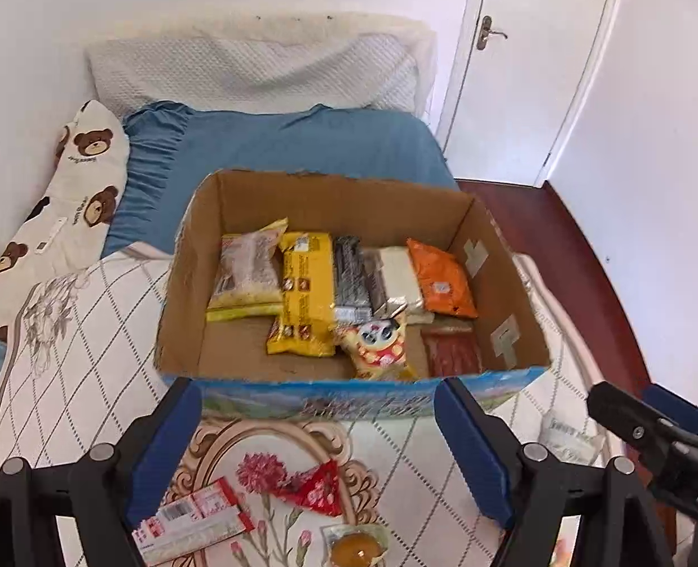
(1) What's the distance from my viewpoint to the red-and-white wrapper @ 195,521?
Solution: 0.246 m from the camera.
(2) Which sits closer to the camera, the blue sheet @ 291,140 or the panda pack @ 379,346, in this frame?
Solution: The panda pack, I think.
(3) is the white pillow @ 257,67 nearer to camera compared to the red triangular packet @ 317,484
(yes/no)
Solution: no
